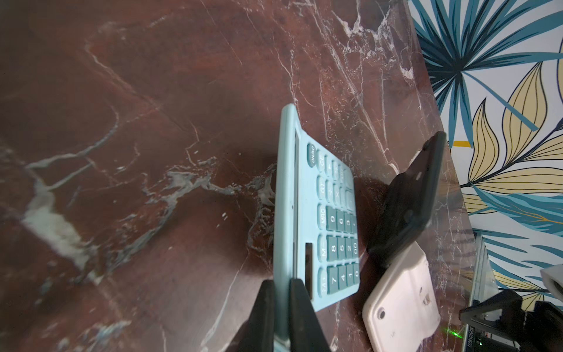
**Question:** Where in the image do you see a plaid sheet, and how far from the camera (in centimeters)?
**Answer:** Plaid sheet not found.

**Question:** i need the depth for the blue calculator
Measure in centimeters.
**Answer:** 12.9

